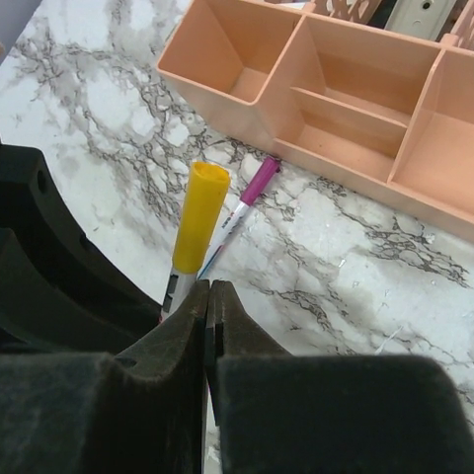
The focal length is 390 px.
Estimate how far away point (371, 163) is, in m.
0.268
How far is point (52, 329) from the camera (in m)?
0.118
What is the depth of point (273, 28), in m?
0.256
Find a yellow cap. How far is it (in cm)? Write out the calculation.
Location: (209, 180)
Edge pixels: (182, 215), (216, 222)
Size in pixels = √((216 − 182)² + (222 − 215)²) = 35 px
Actual size ≈ 1.1 cm
Distance = focal length × actual size ÷ size in pixels = 390 × 1.1 ÷ 35 = 12.3 cm
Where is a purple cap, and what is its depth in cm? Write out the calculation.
Location: (271, 165)
Edge pixels: (246, 203), (275, 159)
Size in pixels = √((275 − 246)² + (203 − 159)²) = 53 px
Actual size ≈ 4.0 cm
Distance = focal length × actual size ÷ size in pixels = 390 × 4.0 ÷ 53 = 29.4 cm
